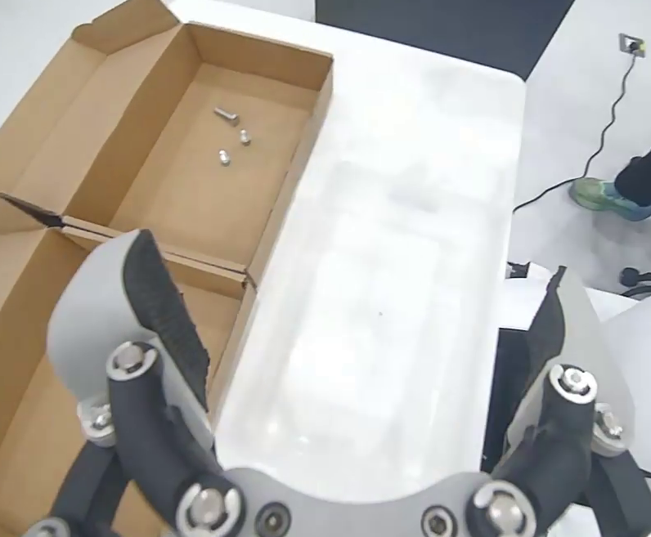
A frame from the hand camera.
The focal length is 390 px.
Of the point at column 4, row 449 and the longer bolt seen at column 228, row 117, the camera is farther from the longer bolt seen at column 228, row 117.
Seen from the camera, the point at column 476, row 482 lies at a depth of 6.3 cm.
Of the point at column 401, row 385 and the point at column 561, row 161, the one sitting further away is the point at column 561, row 161.
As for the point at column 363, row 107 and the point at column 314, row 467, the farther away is the point at column 363, row 107.
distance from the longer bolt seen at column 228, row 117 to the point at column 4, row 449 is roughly 46.1 cm
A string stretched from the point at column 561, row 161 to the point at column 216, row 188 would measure 134.3 cm.
